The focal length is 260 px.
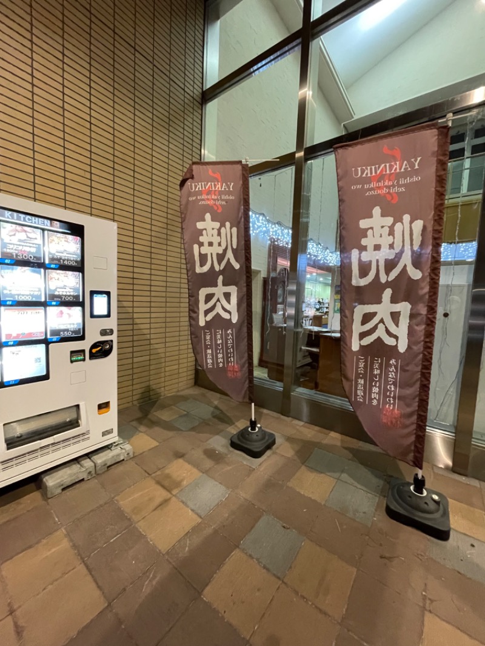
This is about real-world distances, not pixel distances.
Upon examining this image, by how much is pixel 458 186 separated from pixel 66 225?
11.4 feet

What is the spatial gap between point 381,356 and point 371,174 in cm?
120

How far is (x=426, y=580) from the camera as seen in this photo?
1400 millimetres

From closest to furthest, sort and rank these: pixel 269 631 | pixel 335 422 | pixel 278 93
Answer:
pixel 269 631
pixel 335 422
pixel 278 93

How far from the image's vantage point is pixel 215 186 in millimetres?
2221

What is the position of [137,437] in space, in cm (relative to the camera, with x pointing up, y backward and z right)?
(-118, -267, -108)

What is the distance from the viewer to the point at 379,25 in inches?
154

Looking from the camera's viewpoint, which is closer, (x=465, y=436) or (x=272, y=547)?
(x=272, y=547)

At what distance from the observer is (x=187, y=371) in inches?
160

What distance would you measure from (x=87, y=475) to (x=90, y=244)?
1.83 metres

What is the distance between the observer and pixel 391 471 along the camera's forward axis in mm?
2277

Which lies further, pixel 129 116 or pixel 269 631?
pixel 129 116

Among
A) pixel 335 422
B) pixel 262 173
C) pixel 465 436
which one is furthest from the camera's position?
pixel 262 173

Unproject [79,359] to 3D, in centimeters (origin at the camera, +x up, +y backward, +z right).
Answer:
(-29, -207, -130)

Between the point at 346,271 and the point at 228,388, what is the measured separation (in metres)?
1.42

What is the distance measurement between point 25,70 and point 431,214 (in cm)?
343

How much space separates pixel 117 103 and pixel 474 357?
4361mm

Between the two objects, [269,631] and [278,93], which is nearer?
[269,631]

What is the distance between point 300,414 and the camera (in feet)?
10.3

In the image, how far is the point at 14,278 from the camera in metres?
1.74

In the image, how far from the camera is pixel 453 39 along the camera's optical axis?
3201 mm

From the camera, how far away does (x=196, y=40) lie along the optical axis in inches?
144

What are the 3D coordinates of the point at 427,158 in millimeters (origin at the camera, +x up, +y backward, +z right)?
(969, -1530, 1087)
